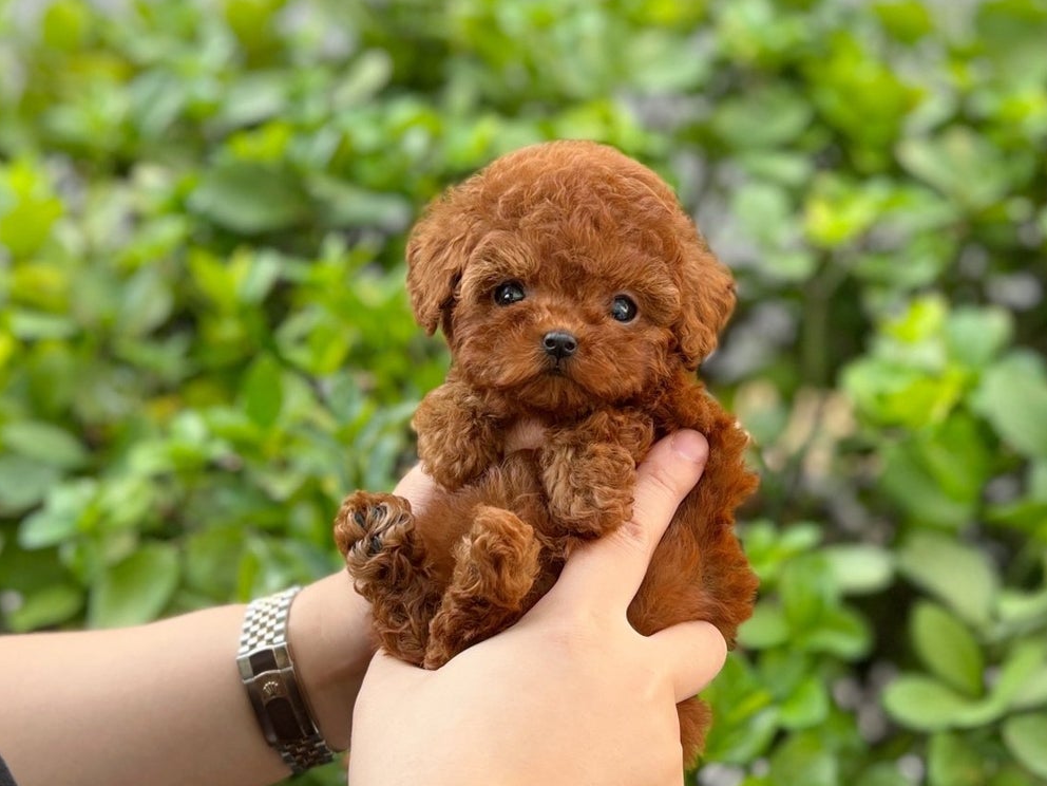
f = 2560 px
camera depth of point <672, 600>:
69 centimetres.
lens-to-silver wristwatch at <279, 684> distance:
76 centimetres.
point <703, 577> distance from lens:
70 centimetres.
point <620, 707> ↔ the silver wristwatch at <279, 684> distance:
15 centimetres.
